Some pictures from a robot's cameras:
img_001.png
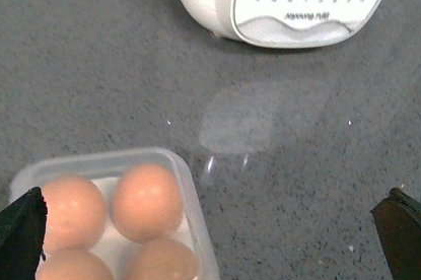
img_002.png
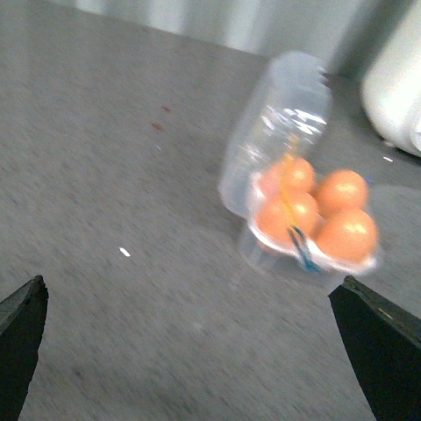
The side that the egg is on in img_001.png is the left.
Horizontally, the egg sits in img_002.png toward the right.
